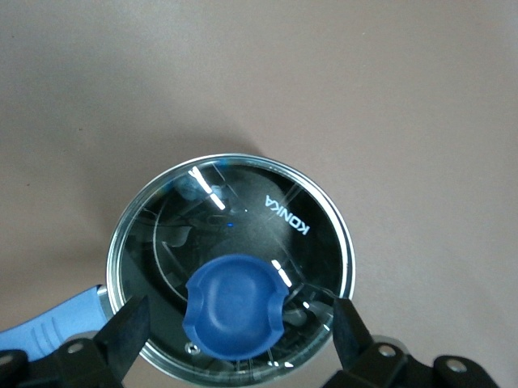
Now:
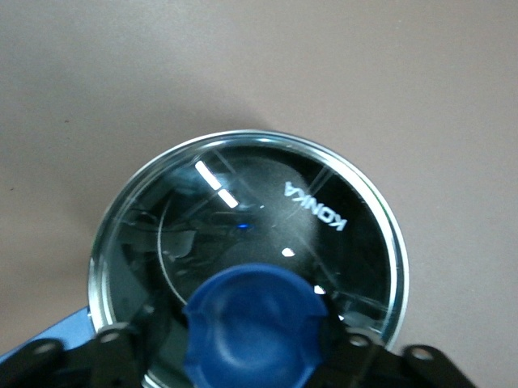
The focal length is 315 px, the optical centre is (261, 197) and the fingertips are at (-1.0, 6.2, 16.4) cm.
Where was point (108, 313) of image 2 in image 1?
[119, 289]
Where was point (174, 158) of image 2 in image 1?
[181, 171]
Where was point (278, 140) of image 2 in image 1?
[262, 162]
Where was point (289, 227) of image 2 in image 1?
[266, 229]
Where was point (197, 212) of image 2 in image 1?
[194, 212]
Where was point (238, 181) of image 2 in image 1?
[230, 192]
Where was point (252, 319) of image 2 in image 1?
[234, 295]
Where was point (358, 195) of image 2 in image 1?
[321, 208]
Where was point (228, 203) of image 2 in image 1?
[220, 207]
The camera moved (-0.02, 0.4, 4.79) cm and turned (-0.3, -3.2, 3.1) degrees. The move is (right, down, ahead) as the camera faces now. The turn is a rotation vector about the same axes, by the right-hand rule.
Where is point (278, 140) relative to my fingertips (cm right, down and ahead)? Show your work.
In image 1: (262, 162)
Lens distortion: small
Corrected for the turn = (262, 162) rotated by (0.3, 3.2, -3.1) degrees = (278, 160)
Shift in y = 160 - 140 = 20 px
Pixels from centre = 160 - 197 = -37 px
Depth = (focal length * move down - pixels from centre * move ahead) / shift = (315 * 0.4 - (-37) * 4.79) / 20 = (126 - (-177.23)) / 20 = 303.23 / 20 = 15.2 cm
Right of the camera = (x - centre x) * depth / focal length = (278 - 261) * 15.2 / 315 = 0.8 cm
Down from the camera = (y - centre y) * depth / focal length = (140 - 197) * 15.2 / 315 = -2.8 cm
From the fingertips = (right, down, depth) - fingertips = (0.8, -2.8, 15.2) - (-1.0, 6.2, 16.4) = (1.8, -9.0, -1.2) cm
Between the fingers? no
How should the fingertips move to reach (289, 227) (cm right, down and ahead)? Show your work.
In image 1: (266, 229)
Lens distortion: small
Corrected for the turn = (266, 229) rotated by (0.3, 3.2, -3.1) degrees = (285, 227)
Shift in x = 285 - 289 = -4 px, too small to triangulate
Depth ~ 17.9 cm
Right of the camera = (x - centre x) * depth / focal length = (289 - 261) * 17.9 / 315 = 1.6 cm
Down from the camera = (y - centre y) * depth / focal length = (227 - 197) * 17.9 / 315 = 1.7 cm
From the fingertips = (right, down, depth) - fingertips = (1.6, 1.7, 17.9) - (-1.0, 6.2, 16.4) = (2.6, -4.5, 1.5) cm
Between the fingers? no
